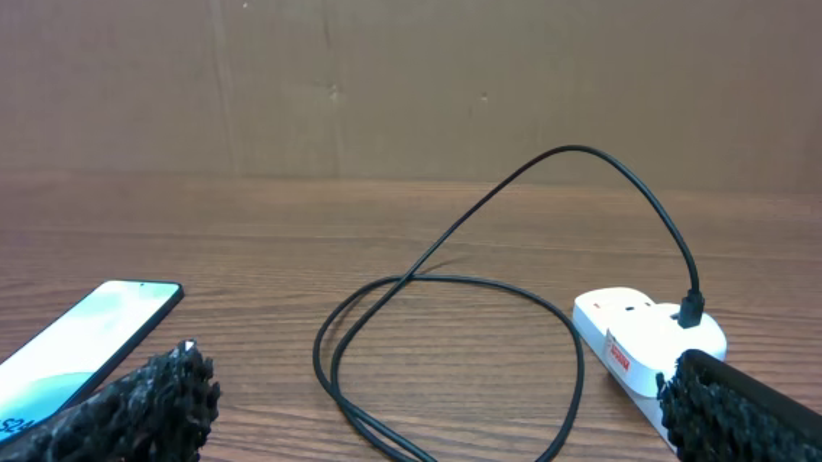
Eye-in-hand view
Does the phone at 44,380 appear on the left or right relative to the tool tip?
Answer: My answer: left.
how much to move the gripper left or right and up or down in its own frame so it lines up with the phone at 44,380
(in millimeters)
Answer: Go 274 mm left and 170 mm down.
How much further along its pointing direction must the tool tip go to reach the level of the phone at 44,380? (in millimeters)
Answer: Roughly 162 mm.
